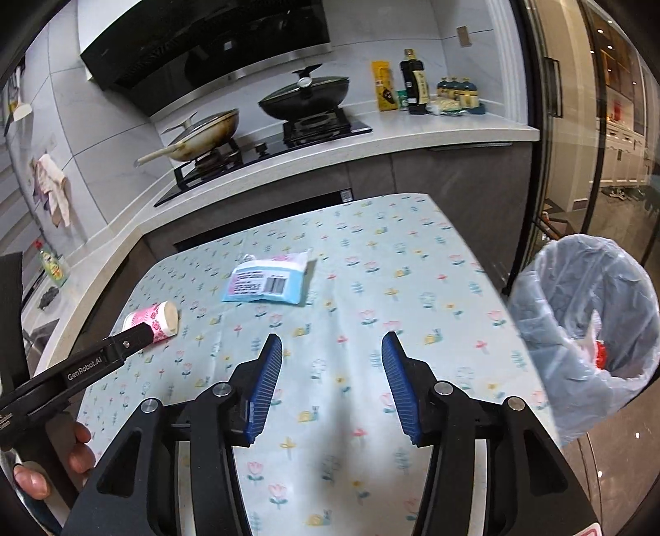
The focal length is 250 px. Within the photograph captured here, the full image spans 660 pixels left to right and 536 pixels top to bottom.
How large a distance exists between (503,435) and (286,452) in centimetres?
18.8

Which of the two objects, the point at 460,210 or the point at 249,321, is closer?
the point at 249,321

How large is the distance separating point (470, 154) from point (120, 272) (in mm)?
1067

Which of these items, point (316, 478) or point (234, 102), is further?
point (234, 102)

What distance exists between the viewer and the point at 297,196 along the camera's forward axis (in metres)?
0.665

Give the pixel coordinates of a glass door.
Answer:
(578, 124)

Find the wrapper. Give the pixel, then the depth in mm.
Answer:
[270,283], 315 mm

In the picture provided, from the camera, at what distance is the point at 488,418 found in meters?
0.063

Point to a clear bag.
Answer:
[586, 326]

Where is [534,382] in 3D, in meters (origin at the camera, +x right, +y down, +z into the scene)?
(0.182, 0.094, 0.160)

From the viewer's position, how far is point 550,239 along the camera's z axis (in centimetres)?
67.2

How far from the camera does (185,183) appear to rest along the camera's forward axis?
78.6cm

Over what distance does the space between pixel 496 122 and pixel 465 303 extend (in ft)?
2.403

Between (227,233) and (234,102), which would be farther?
(234,102)

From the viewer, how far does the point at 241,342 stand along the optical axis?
28.9 cm

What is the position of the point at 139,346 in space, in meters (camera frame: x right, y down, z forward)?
(-0.153, 0.055, 0.155)

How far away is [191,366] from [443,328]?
301mm

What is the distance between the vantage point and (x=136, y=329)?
0.159 m

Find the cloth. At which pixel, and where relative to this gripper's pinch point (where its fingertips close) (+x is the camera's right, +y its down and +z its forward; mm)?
(371,289), offset (46, -22, 168)

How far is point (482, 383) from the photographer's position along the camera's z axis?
18.1 cm

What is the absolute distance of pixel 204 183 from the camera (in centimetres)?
69.1
